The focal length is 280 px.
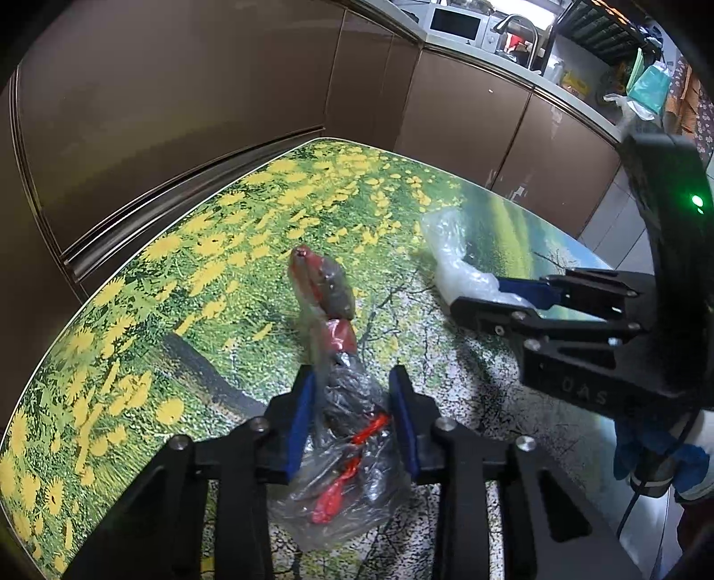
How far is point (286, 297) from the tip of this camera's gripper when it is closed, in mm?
62

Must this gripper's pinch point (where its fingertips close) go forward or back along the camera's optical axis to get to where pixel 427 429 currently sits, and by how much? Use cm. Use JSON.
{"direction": "back", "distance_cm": 5.3}

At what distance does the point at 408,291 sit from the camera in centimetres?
18.2

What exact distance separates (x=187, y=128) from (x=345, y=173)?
8.68 inches

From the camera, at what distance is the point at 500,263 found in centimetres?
22.9

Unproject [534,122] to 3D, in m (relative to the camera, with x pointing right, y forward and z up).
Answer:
(0.667, 0.682, 0.657)

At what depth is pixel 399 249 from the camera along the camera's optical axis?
0.211 m

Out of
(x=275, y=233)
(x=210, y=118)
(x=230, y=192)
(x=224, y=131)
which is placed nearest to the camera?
(x=275, y=233)

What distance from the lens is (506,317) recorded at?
125 mm

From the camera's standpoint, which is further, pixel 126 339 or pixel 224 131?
pixel 224 131

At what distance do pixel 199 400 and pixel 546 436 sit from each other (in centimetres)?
19.8

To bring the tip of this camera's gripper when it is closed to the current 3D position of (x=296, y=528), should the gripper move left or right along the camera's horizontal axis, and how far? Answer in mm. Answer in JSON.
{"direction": "left", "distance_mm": 22}

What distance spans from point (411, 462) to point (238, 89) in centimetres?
44.7

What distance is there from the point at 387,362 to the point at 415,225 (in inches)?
5.62

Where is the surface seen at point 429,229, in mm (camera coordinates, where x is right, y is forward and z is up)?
(52, 180, 49)

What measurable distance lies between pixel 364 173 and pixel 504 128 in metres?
0.877

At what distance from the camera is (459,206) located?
288mm

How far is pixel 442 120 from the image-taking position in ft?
2.823

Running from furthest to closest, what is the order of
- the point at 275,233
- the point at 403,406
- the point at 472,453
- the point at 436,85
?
1. the point at 436,85
2. the point at 275,233
3. the point at 403,406
4. the point at 472,453

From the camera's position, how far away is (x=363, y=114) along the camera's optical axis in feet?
2.144

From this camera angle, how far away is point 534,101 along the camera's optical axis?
62.5 centimetres

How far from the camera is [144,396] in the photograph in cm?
10.3

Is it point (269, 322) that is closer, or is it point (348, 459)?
point (348, 459)

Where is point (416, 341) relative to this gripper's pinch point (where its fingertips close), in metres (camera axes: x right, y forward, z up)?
(0.037, 0.026, 0.011)

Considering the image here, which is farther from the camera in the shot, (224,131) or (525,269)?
(224,131)

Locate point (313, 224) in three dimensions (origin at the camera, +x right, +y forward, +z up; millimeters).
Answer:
(-32, 214, 61)

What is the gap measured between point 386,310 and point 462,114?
1.036 meters
